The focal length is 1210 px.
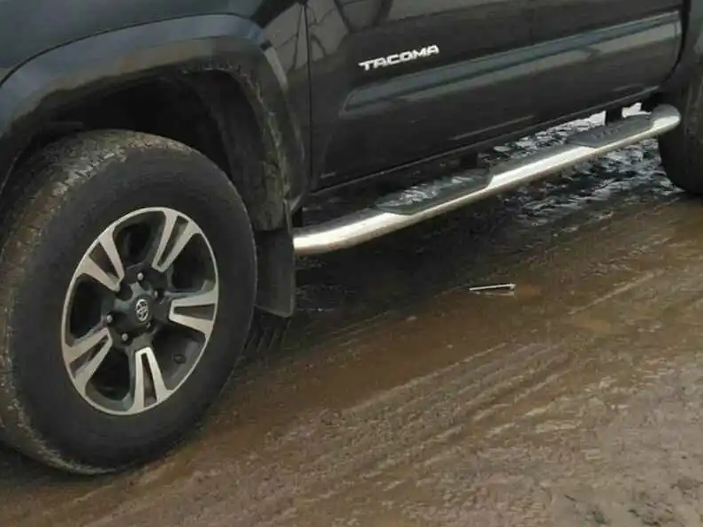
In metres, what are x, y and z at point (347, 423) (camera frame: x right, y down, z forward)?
(-0.02, 0.46, 3.65)

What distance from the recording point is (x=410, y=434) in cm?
361

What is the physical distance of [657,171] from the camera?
6.47 m

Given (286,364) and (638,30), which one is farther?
(638,30)

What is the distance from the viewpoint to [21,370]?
287cm

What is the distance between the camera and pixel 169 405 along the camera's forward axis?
3.27 metres

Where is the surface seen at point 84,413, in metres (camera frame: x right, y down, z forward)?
(-0.67, 0.38, 3.05)

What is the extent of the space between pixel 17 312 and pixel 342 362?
1458mm

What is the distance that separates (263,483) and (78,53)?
4.10ft

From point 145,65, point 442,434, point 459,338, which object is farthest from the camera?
point 459,338

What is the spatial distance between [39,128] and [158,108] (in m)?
0.61

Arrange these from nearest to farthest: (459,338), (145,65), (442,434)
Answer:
(145,65), (442,434), (459,338)

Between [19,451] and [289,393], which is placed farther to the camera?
[289,393]

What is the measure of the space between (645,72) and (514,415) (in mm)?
1922

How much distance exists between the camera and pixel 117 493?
3190 mm

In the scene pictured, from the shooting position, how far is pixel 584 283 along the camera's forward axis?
15.9 ft

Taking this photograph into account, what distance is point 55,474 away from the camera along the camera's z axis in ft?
10.6

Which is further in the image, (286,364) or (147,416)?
(286,364)

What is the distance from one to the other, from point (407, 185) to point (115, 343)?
59.8 inches

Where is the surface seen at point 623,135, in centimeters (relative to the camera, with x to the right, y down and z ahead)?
(108, -52, 505)

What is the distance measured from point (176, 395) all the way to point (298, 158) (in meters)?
0.76

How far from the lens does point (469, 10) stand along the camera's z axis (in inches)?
159

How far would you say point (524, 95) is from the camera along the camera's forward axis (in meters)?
4.38
